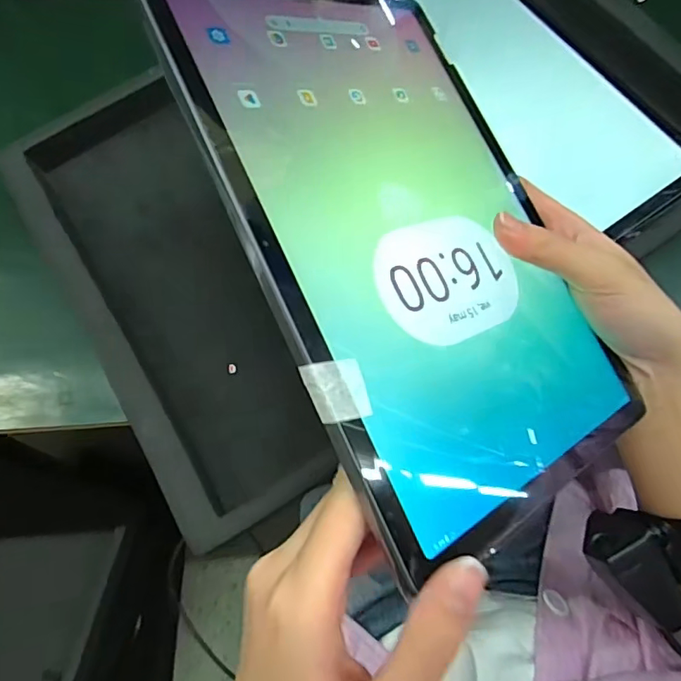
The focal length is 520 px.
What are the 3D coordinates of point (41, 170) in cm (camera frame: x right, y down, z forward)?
(-21.6, -12.3, 35.9)

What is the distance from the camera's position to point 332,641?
16.1 centimetres

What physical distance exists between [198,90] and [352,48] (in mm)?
95

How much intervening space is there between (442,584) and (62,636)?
0.622 metres

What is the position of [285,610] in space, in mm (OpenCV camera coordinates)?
(-17, 81, 160)

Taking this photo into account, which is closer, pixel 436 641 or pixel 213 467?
pixel 436 641

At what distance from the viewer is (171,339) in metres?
0.329

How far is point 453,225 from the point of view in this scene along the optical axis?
232mm

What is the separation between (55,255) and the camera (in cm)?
31.4

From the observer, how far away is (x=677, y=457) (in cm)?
27.7

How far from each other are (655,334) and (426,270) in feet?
0.395

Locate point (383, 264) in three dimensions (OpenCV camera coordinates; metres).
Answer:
(0.017, -0.030, 0.203)

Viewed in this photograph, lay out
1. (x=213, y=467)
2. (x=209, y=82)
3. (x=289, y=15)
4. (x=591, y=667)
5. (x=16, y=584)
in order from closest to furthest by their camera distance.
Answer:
(x=209, y=82) → (x=289, y=15) → (x=213, y=467) → (x=591, y=667) → (x=16, y=584)

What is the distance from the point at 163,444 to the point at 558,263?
0.734 feet

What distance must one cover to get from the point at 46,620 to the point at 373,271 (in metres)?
0.635

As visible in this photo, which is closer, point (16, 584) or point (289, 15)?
point (289, 15)

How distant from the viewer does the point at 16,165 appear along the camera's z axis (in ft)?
1.095

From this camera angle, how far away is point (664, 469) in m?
0.282

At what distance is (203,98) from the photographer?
0.617 ft

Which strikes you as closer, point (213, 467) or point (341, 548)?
point (341, 548)

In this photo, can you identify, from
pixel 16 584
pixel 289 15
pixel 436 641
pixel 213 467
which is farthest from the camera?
pixel 16 584

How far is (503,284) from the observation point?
238 mm
